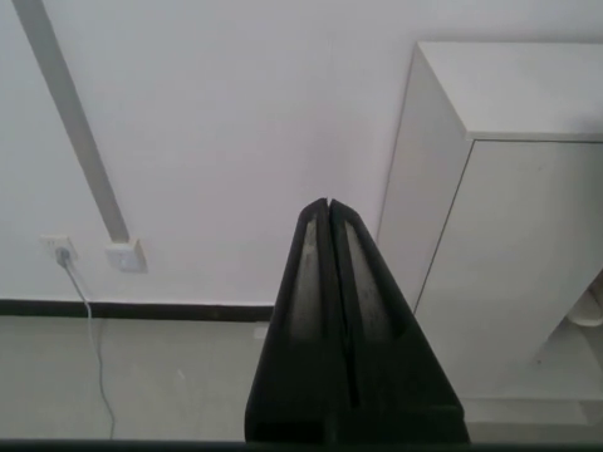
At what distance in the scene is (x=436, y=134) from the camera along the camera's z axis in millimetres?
510

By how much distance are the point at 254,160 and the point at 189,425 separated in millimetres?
613

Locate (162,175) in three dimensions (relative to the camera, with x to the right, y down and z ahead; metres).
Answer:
(-0.261, -0.095, 0.771)

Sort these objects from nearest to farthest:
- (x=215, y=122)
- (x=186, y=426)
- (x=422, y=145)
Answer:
(x=422, y=145) < (x=215, y=122) < (x=186, y=426)

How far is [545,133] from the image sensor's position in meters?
0.41

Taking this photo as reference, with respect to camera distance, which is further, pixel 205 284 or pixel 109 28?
pixel 205 284

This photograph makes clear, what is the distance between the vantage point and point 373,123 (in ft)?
2.30

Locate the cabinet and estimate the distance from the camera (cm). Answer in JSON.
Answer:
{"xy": [548, 87], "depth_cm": 47.3}

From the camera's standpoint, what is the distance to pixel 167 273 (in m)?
0.97

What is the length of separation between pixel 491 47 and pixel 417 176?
20.1cm

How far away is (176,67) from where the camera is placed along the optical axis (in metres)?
0.63

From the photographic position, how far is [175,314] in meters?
1.07

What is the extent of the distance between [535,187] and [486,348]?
0.36 metres

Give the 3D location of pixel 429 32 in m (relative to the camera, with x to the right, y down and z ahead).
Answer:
(0.183, -0.280, 0.602)

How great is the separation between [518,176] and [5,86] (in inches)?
29.54

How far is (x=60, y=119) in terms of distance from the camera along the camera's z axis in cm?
66.8

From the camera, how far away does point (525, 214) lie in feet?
1.57
